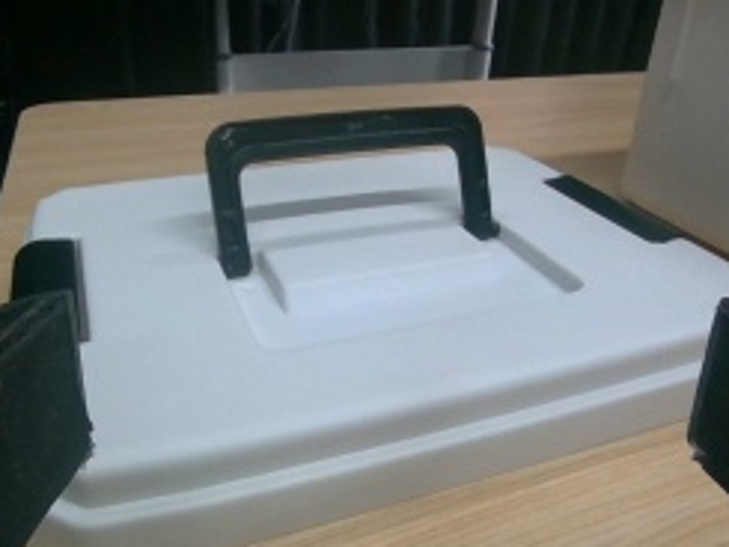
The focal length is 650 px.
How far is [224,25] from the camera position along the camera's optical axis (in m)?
1.779

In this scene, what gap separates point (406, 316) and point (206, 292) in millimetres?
64

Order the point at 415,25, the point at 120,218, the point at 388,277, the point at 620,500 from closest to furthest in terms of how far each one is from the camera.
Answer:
the point at 620,500 → the point at 388,277 → the point at 120,218 → the point at 415,25

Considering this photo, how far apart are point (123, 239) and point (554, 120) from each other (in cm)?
38.2

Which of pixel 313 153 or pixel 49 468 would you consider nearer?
pixel 49 468

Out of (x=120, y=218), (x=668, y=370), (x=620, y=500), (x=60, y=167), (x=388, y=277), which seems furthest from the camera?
(x=60, y=167)

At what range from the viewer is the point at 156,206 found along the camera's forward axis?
0.261m

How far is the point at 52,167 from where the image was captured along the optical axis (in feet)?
1.223

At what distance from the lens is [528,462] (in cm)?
18.2

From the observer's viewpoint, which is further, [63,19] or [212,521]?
[63,19]

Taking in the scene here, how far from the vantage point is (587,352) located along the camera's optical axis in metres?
0.185

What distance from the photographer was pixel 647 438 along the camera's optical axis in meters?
0.196

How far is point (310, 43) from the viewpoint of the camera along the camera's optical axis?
1949 mm

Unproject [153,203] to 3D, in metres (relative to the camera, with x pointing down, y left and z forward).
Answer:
(-0.029, 0.087, 0.263)

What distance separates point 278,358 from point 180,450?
0.040 m

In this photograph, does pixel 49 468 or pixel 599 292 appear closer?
pixel 49 468

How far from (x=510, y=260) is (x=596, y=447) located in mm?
78

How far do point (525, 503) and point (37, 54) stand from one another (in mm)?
1852

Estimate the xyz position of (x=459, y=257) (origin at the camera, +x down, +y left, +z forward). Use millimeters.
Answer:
(-6, -34, 236)

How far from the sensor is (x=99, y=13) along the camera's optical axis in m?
1.680

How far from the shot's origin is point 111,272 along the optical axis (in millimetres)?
213

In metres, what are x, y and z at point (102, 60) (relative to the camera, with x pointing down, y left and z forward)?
(-0.576, 0.711, 1.730)

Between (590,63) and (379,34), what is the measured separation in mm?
779
